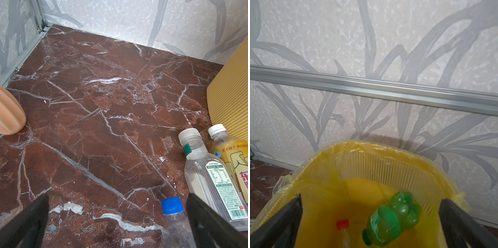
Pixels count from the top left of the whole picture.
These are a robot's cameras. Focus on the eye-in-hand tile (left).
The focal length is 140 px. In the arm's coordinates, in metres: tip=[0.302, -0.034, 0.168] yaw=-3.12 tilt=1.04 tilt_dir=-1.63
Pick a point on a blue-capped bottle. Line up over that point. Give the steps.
Blue-capped bottle: pixel (171, 206)
Going straight down, the gripper lands at: (101, 212)
Offset right in the picture ~ 0.099 m
Offset up in the picture ~ 0.006 m
Picture right, in the arm's axes = (cos(yaw), sin(yaw)) = (cos(-3.12), sin(-3.12)) = (-1.000, -0.022)
Picture up, in the arm's axes = (-sin(yaw), cos(yaw)) = (0.022, -1.000)
Move = offset right * picture right + offset up * picture up = 0.099 * (-1.000, -0.022) + 0.006 * (0.022, -1.000) = (-0.099, -0.008) m
Goal = tip + move = (0.302, -0.034) + (-0.099, -0.008) = (0.203, -0.042) m
Length of the move = sqrt((-0.099)**2 + (-0.008)**2) = 0.099 m
Lined up before moving (within 0.02 m)? 0.099 >= 0.02, so no
